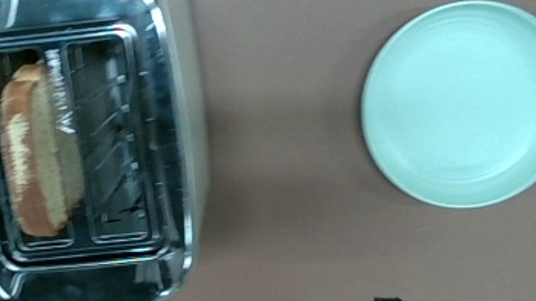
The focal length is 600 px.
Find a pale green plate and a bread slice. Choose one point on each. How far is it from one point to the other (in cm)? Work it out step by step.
Pale green plate: pixel (469, 99), depth ≈ 56.8 cm
Bread slice: pixel (45, 191), depth ≈ 36.2 cm
Gap in the image plane ≈ 34.3 cm
Depth gap = 56.8 − 36.2 = 20.6 cm
Total distance = √(gap in the image plane² + depth gap²) = √(34.3² + 20.6²) = 40.0 cm
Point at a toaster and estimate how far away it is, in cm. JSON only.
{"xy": [103, 19], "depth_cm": 38.1}
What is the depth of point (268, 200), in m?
0.594
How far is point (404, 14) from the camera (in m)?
0.561
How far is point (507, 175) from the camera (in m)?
0.575
